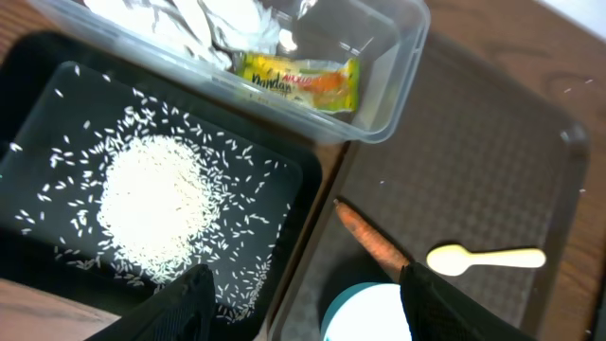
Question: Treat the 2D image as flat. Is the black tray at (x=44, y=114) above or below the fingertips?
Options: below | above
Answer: above

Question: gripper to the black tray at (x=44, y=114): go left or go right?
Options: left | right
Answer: left

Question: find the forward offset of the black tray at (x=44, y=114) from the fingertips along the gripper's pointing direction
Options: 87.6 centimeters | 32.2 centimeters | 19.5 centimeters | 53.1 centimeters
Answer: 19.5 centimeters

